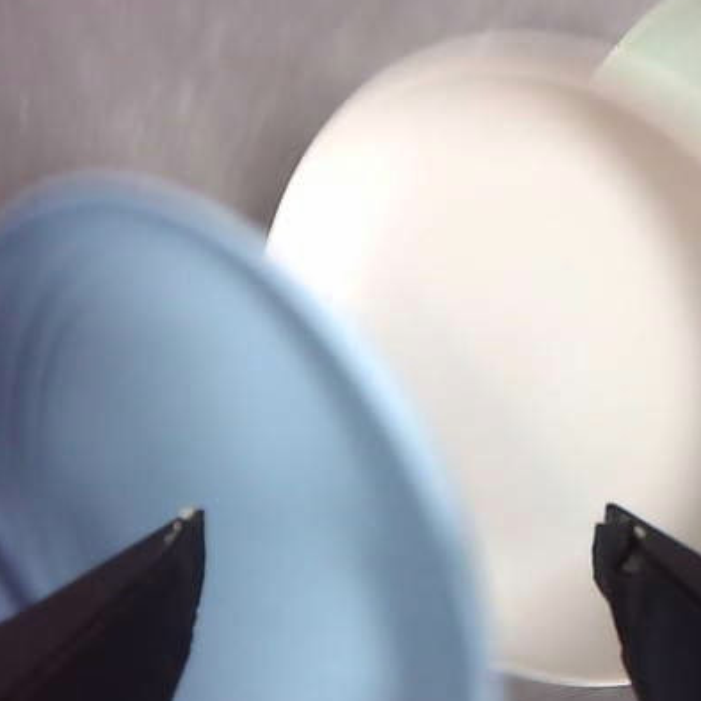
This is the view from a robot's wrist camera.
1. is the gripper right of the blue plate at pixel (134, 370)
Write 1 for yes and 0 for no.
1
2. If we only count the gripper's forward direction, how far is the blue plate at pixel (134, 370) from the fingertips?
roughly 3.0 inches
